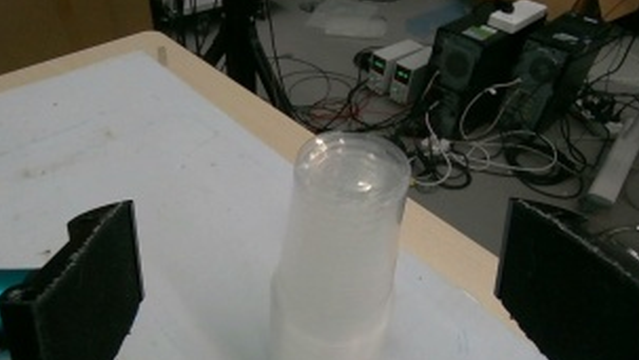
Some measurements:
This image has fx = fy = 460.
What's the range from the camera to point (x=173, y=342)? In centimeters, please. Number only. 32
Point (x=247, y=64) closer than 380 centimetres to the lens? Yes
How much farther into the scene does point (x=454, y=110) lie than point (x=89, y=196)? In centimeters, please. Number only. 114
Say the depth of point (x=262, y=24). In centimeters, please. Number only. 233
In terms of distance from the camera, by what margin does point (x=20, y=60) exceed point (x=45, y=308)? In centimeters, please. Number only. 164
How far do you reckon point (x=454, y=110) is from point (x=247, y=64)? In centimeters, please. Number only. 70
